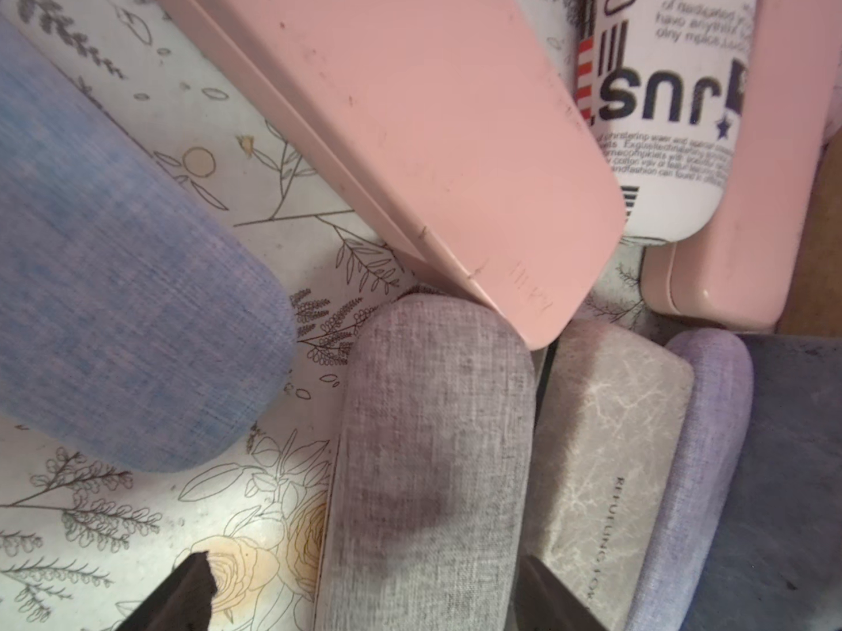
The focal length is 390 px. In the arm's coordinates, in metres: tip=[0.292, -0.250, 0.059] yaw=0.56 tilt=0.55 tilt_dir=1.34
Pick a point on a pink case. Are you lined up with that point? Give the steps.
Pink case: pixel (408, 87)
Going straight down, the gripper lands at: (360, 544)
Gap right in the image ≈ 0.017 m
Gap up in the image ≈ 0.116 m
Image right, in the arm's axes = (cos(yaw), sin(yaw)) = (cos(0.56), sin(0.56)) = (0.847, 0.531)
Image up, in the arm's axes = (-sin(yaw), cos(yaw)) = (-0.531, 0.847)
Move = gap right * image right + gap up * image up = 0.017 * (0.847, 0.531) + 0.116 * (-0.531, 0.847) = (-0.047, 0.107) m
New position = tip + move = (0.292, -0.250) + (-0.047, 0.107) = (0.245, -0.143) m
Length of the move = sqrt((-0.047)^2 + 0.107^2) = 0.117 m
Lined up (within 0.02 m)? 0.117 >= 0.02, so no
